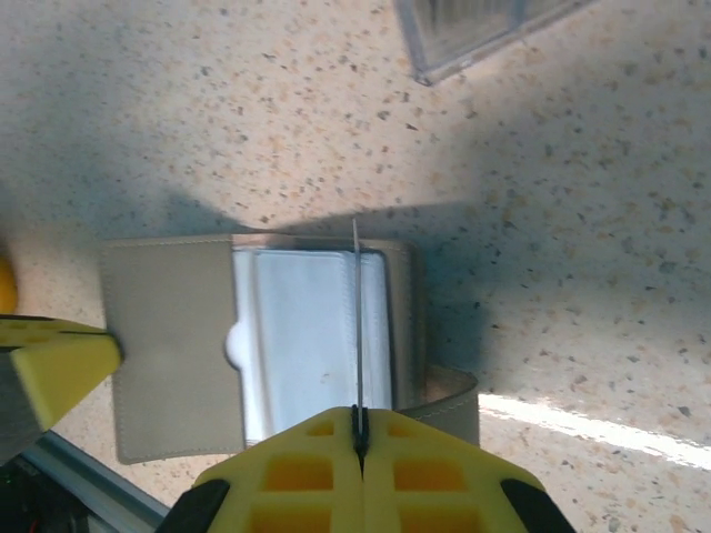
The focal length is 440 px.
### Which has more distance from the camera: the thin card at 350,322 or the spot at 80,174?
The spot at 80,174

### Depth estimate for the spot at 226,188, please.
20.1 cm

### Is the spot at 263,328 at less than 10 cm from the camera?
No

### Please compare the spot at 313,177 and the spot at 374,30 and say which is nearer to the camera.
The spot at 374,30

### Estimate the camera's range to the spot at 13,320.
19.6 cm

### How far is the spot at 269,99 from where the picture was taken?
17.9 cm

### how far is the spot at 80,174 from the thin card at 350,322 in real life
22.6 cm

